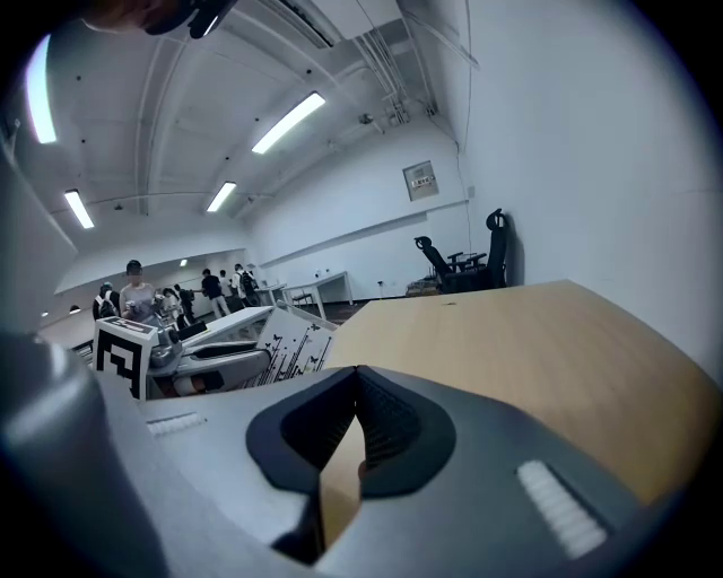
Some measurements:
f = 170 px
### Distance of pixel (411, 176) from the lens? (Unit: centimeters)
Roughly 215.2cm from the viewpoint.

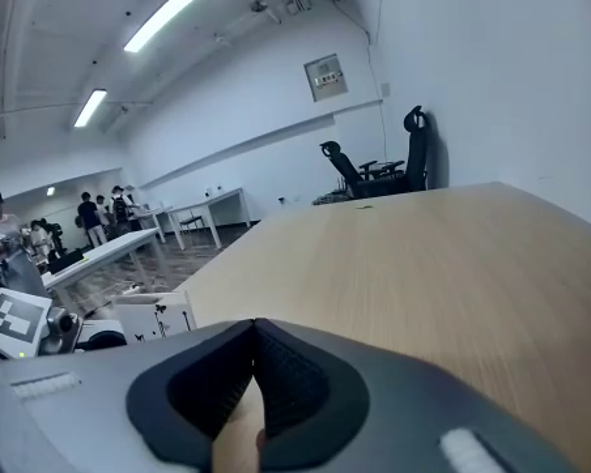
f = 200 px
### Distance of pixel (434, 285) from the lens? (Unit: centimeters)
Roughly 28.0cm from the viewpoint.

